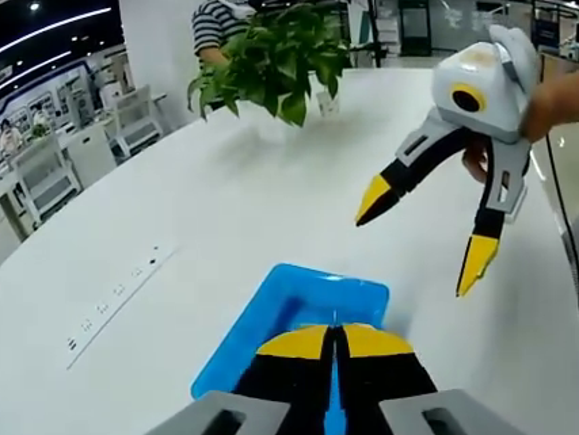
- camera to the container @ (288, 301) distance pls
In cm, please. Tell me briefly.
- The depth is 31.2 centimetres.
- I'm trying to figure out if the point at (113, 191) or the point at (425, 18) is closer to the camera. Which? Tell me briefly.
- The point at (113, 191), by the look of it.
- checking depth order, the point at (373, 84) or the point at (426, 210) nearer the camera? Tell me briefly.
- I'd say the point at (426, 210).
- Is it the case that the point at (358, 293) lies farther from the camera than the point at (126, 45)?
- no
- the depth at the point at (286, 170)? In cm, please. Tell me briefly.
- Looks like 58.9 centimetres.
